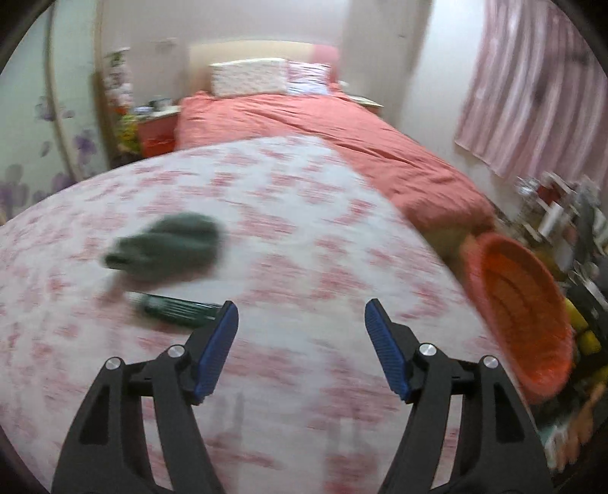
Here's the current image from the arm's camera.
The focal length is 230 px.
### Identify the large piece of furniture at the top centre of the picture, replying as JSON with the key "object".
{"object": "bed"}

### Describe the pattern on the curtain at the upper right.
The curtain has vertical pinkish and mauve stripes or folds.

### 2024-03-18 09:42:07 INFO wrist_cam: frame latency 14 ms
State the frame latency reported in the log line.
14 ms

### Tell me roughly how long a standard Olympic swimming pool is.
50 metres

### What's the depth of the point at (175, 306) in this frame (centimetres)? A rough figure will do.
14cm

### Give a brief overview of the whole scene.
A gripper with two blue-padded fingers reaches over a surface covered in a blotchy pink and white cloth, where a crumpled grey-green item and a dark green object lie. Behind it is a bedroom with a coral-covered bed and a pale wall. An orange basket and assorted clutter are on the right.

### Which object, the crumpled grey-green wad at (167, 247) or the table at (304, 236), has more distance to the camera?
The table

